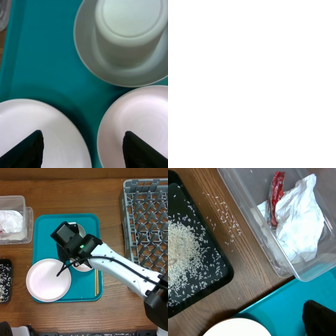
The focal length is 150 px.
The estimated depth of pixel (228, 192) from the camera is 35.5 cm.
The napkin at pixel (301, 223) is at a depth of 34.5 cm.
The distance between the lens and pixel (276, 311) is 38.2 cm.
Between pixel (264, 308) and the napkin at pixel (301, 223), the distance is 21.4 cm.
The camera depth at pixel (251, 232) is 36.9 cm.
